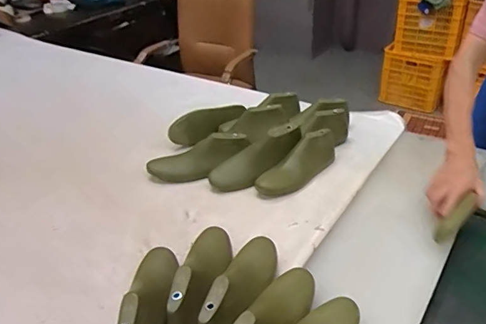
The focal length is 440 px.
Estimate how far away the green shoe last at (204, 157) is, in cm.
111.4
